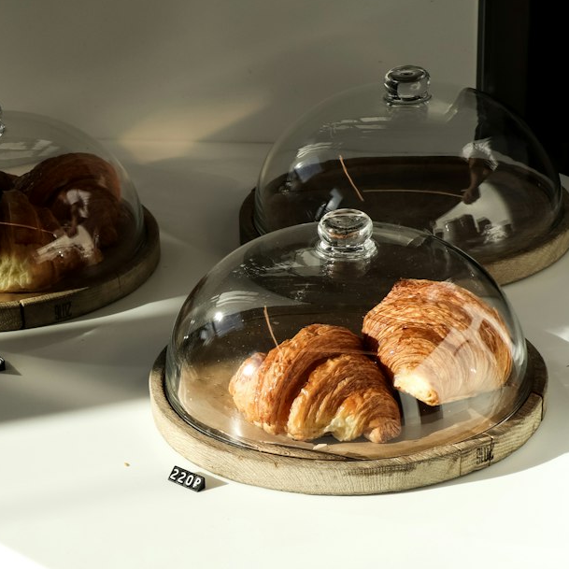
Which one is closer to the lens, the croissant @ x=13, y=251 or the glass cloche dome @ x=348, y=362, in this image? the glass cloche dome
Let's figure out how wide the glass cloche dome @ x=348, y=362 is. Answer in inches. 11.6in
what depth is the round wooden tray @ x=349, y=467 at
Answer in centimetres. 176.6cm
